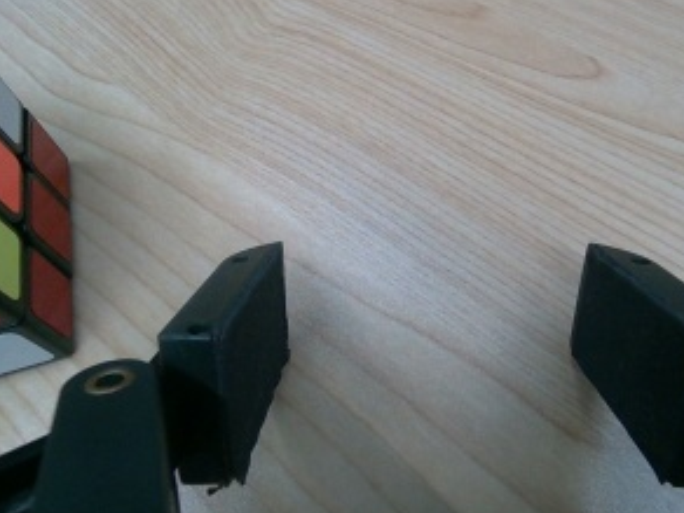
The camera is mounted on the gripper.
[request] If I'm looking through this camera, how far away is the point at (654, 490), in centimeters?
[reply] 8.7 centimeters
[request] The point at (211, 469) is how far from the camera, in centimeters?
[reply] 6.6 centimeters
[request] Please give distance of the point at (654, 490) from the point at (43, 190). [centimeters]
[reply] 13.2 centimeters
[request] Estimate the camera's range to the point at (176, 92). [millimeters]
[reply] 148 millimeters
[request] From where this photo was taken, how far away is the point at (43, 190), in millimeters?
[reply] 108 millimeters
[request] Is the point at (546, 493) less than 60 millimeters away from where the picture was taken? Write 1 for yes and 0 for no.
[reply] 0
